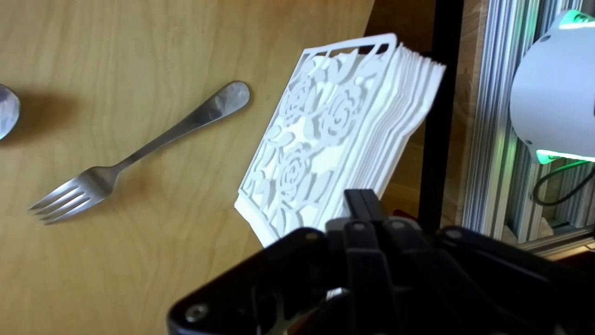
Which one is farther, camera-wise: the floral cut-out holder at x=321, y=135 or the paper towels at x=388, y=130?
floral cut-out holder

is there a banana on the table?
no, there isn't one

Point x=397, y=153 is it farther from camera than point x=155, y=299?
no

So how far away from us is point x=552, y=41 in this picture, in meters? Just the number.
0.387

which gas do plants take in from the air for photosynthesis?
carbon dioxide

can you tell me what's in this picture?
a wooden table with a metal fork and a white holder with a rose pattern full of napkins, with a black gripper at the bottom and some metal framing on the right.

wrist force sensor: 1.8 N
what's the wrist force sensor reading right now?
it's reading 1.8 N.

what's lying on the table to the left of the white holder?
a metal fork is lying on the table to the left of the holder.

